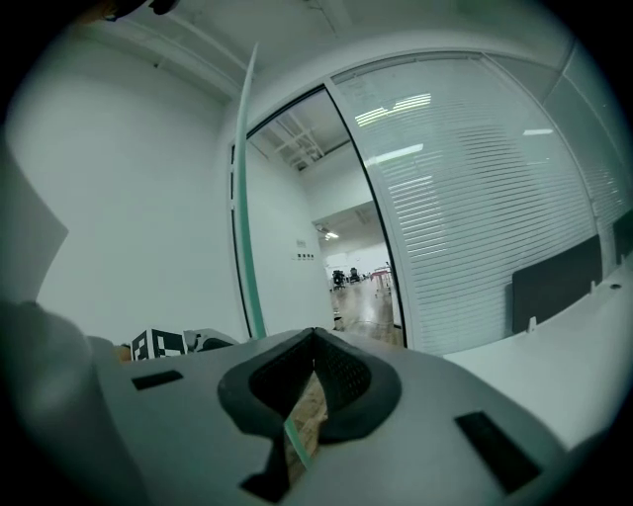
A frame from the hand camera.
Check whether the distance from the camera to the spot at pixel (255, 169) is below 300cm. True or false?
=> true
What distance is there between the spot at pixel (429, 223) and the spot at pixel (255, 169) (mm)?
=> 2009mm
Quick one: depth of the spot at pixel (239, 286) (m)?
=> 0.960m
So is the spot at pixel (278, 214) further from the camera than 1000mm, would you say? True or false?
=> true
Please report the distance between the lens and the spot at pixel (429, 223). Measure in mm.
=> 492mm
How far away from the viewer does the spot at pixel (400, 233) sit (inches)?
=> 20.9in
